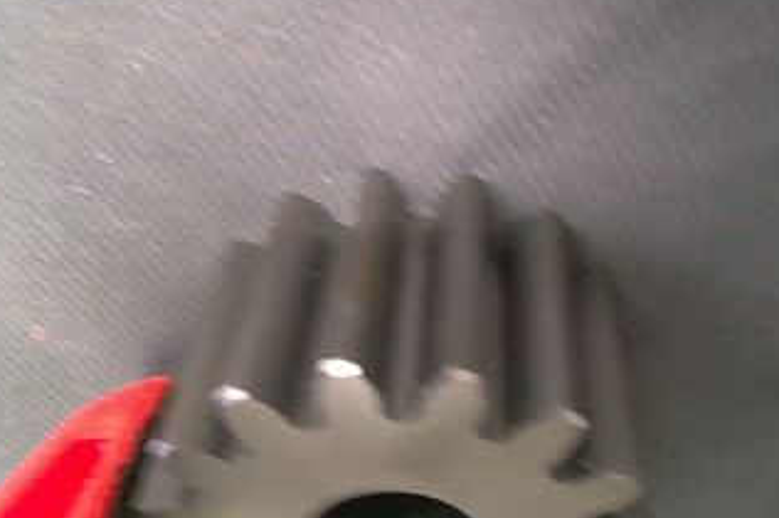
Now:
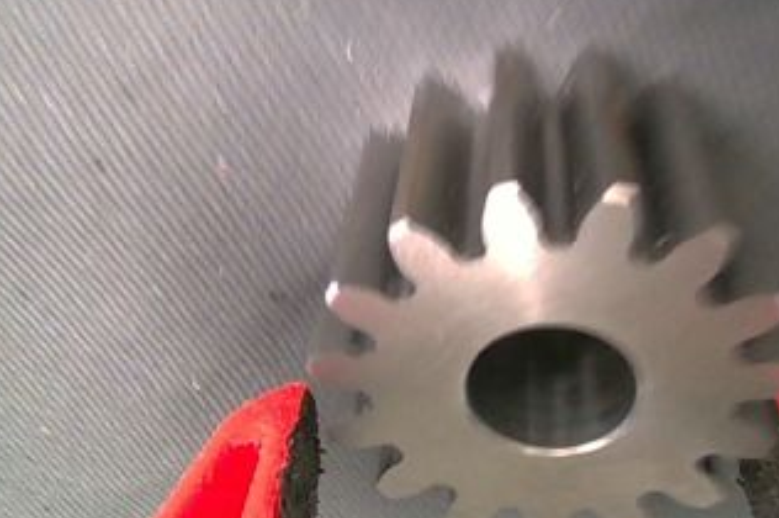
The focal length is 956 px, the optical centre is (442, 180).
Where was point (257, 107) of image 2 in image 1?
[63, 274]
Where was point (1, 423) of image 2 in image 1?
out of view
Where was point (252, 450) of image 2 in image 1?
on the gripper
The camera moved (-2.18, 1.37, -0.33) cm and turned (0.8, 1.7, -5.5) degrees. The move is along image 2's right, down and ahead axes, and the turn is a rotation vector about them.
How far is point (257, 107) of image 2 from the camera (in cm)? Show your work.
Match in image 1: (63, 274)
Lens distortion: small
With the camera's turn undone = (63, 274) rotated by (-0.8, -1.7, 5.5) degrees = (21, 250)
Parallax in x = 21 - 257 = -236 px
Pixels from centre = 21 - 442 = -421 px
Depth = (focal length · move right - pixels from centre · move ahead) / parallax = (956 · (-2.18) - (-421) · (-0.33)) / (-236) = (-2084.08 - 138.93) / (-236) = -2223.01 / (-236) = 9.4 cm
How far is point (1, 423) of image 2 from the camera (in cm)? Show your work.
Match in image 1: out of view, so can't triangulate
Depth by eye ≈ 11.9 cm
